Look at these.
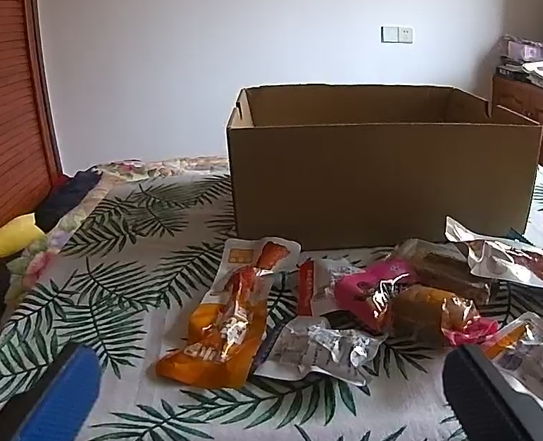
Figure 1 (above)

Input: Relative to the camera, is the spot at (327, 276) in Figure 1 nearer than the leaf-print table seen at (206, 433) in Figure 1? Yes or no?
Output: No.
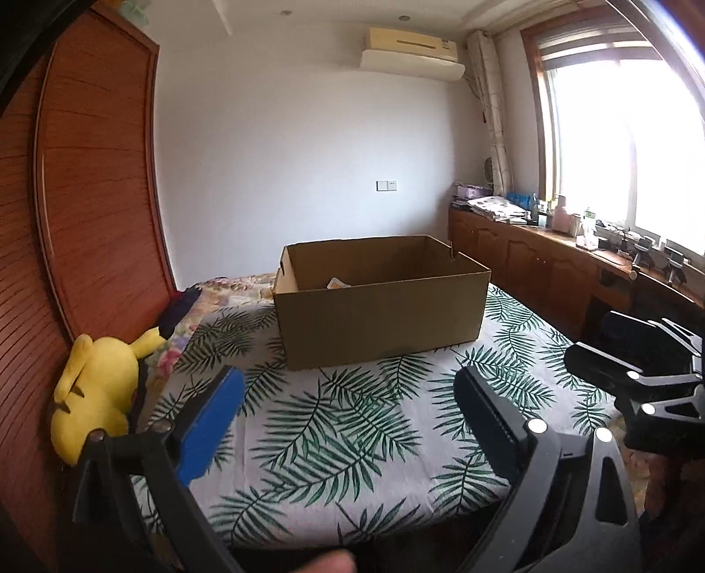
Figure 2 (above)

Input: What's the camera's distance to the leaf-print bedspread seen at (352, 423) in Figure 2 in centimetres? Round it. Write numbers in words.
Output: Twenty-eight centimetres.
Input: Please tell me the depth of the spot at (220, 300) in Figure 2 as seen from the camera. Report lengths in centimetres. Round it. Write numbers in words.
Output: One hundred thirteen centimetres.
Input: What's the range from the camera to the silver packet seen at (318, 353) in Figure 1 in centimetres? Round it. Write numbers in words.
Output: Twenty-six centimetres.
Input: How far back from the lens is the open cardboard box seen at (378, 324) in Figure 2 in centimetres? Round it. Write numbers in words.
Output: Thirty-six centimetres.
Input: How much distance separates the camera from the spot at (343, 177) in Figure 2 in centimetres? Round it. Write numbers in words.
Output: Two hundred five centimetres.
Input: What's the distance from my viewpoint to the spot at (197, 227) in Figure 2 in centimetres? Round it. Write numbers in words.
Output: One hundred ninety-seven centimetres.
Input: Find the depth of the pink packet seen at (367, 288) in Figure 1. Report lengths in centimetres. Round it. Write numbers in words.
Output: Thirty centimetres.
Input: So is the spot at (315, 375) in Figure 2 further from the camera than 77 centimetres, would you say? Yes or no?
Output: No.
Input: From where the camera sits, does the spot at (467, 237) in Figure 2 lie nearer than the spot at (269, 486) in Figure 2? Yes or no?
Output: No.
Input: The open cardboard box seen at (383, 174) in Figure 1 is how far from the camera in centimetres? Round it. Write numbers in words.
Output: Thirty-eight centimetres.
